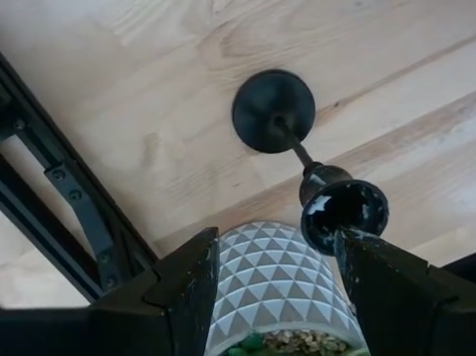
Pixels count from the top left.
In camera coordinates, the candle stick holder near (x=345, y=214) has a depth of 0.123 metres.
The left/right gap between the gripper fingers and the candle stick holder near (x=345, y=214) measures 0.028 metres to the right.
